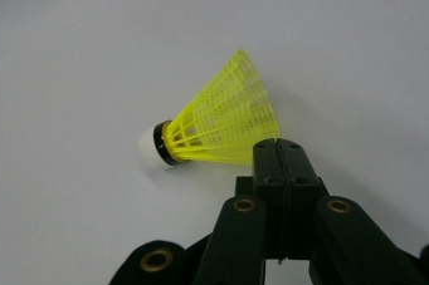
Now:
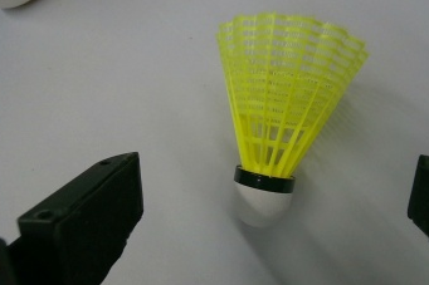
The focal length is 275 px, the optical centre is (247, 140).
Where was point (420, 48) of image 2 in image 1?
[218, 13]
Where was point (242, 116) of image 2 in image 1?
moved
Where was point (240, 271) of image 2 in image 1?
[98, 154]
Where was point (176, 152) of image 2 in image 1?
[56, 95]
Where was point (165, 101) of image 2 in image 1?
[49, 65]
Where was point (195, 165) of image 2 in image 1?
[70, 100]
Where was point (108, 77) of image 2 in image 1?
[4, 56]
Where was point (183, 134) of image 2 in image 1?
[62, 83]
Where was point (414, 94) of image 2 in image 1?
[212, 37]
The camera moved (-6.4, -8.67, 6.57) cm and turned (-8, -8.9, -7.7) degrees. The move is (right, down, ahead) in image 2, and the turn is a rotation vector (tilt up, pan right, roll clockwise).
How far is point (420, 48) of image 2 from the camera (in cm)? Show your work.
Same point in image 1: (218, 13)
Lens distortion: small
Without the rotation = (218, 13) rotated by (8, 8.9, 7.7) degrees = (282, -37)
Shift in x = 282 - 420 = -138 px
Pixels from centre = 282 - 247 = 35 px
Depth = (focal length · move right - pixels from centre · move ahead) / shift = (275 · (-6.4) - 35 · 6.57) / (-138) = (-1760 - 229.95) / (-138) = -1989.95 / (-138) = 14.4 cm
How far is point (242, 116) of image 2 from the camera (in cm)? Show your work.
Same point in image 1: it moved, so can't triangulate
Depth by eye ≈ 11.2 cm
